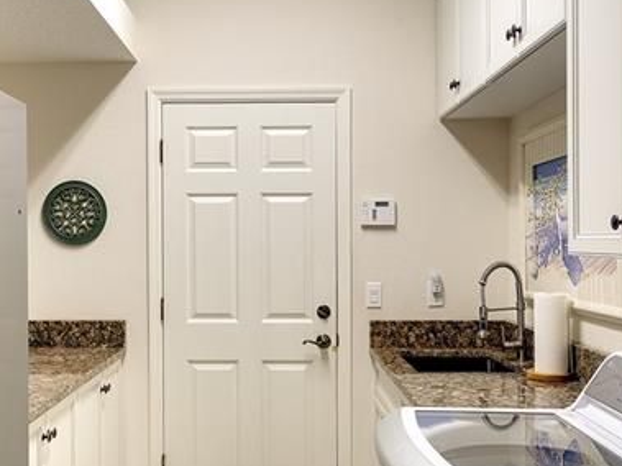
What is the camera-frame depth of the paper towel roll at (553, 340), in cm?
261.1
